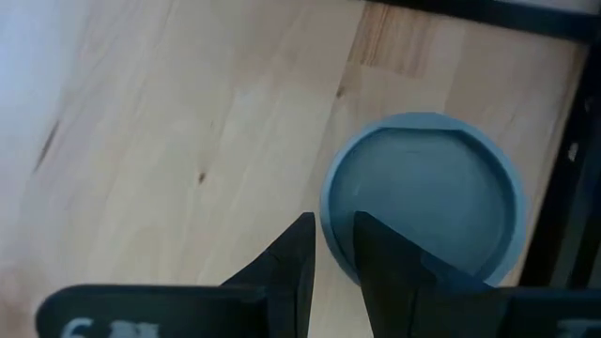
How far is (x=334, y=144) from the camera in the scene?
13.8cm

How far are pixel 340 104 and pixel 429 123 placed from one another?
4.1 centimetres

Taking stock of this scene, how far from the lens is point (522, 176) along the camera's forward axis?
127mm

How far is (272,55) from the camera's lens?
0.145 m

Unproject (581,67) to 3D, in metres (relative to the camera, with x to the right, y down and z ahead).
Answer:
(0.117, -0.044, 0.127)

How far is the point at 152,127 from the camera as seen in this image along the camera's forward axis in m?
0.151

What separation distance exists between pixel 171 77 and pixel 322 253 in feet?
0.373

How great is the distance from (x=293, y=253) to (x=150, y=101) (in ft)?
0.403

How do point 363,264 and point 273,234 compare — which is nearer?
point 363,264

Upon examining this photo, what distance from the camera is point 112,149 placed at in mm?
154

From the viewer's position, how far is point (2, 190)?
161mm

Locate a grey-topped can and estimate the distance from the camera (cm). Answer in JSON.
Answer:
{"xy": [423, 192], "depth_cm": 12.0}

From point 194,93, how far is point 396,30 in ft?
0.329

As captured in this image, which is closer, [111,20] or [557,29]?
[557,29]

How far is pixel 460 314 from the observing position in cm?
4.4

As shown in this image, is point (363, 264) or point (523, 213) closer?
point (363, 264)

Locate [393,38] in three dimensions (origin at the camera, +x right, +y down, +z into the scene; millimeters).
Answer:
(41, -61, 138)

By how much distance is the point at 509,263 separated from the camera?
11.2 centimetres
